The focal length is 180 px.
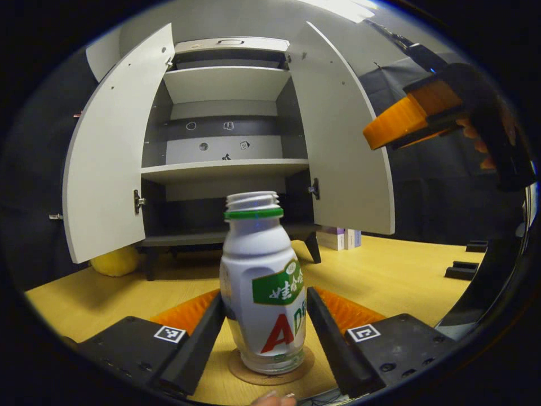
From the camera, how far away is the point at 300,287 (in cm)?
10.7

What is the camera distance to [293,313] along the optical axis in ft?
0.31

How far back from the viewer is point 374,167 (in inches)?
10.26

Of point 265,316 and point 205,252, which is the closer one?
point 265,316

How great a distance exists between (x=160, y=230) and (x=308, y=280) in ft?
1.59

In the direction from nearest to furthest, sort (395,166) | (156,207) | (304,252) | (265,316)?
(265,316)
(156,207)
(304,252)
(395,166)

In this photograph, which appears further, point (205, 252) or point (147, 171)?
point (205, 252)

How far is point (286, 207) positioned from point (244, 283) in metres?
0.65

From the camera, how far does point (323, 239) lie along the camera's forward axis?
0.65m

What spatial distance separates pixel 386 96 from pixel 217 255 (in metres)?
1.49

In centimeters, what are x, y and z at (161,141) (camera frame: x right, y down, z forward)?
(-41.9, -27.1, 56.7)

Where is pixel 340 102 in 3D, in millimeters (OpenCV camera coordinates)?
(151, -243, 310)

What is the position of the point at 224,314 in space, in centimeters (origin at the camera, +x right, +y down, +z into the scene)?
(-3.5, 9.8, 11.1)

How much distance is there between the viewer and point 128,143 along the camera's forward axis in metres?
0.29

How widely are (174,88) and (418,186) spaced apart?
1354 millimetres

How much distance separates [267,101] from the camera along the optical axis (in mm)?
760

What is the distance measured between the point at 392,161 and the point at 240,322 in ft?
3.89

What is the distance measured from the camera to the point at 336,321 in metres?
0.08

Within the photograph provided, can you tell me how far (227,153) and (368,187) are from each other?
1.964ft

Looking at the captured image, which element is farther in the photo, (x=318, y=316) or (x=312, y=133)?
(x=312, y=133)

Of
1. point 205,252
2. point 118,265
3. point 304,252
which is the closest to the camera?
point 118,265

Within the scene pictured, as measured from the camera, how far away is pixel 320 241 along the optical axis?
67.2 cm

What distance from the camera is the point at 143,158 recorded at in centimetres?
40.9
